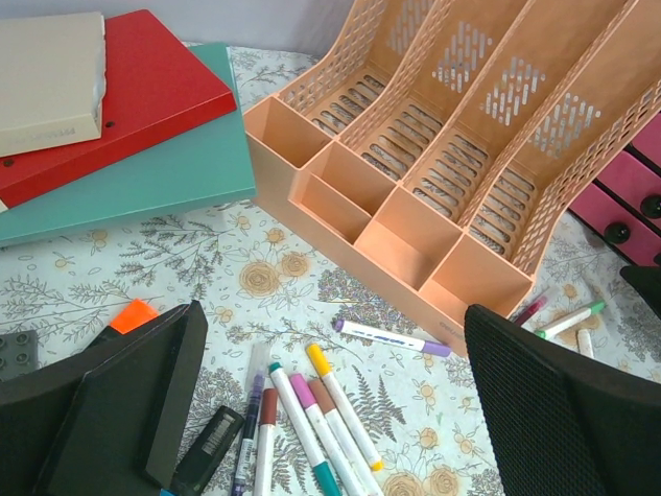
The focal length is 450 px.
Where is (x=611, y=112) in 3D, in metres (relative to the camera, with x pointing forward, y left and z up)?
(0.527, -0.335, 0.162)

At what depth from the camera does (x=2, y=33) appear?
47.5 centimetres

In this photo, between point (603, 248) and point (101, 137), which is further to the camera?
point (603, 248)

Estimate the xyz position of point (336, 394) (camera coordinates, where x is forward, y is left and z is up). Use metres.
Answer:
(0.401, -0.006, -0.131)

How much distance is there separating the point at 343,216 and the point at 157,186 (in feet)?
0.608

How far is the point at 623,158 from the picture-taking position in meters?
0.548

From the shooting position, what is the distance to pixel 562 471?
0.271 ft

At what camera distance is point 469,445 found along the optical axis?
0.418 m

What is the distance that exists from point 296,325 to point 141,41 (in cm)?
35.1

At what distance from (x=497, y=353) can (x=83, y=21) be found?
22.24 inches

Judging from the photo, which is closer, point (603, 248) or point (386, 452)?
point (386, 452)

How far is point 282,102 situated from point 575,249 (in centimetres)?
43.4

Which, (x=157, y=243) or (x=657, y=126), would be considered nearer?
(x=157, y=243)

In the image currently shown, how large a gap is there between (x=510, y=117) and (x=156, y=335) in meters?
0.605

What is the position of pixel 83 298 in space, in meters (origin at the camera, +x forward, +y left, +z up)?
(0.395, 0.217, -0.044)

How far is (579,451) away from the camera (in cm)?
7.7

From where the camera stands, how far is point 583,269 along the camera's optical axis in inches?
22.96

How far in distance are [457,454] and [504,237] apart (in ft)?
0.927

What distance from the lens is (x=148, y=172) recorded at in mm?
393

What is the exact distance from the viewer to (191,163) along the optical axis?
39.8cm

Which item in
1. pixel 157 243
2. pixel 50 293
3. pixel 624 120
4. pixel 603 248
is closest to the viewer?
pixel 50 293

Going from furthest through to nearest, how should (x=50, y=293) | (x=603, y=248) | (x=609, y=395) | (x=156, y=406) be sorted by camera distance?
(x=603, y=248), (x=50, y=293), (x=156, y=406), (x=609, y=395)

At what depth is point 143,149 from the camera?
40.7 cm
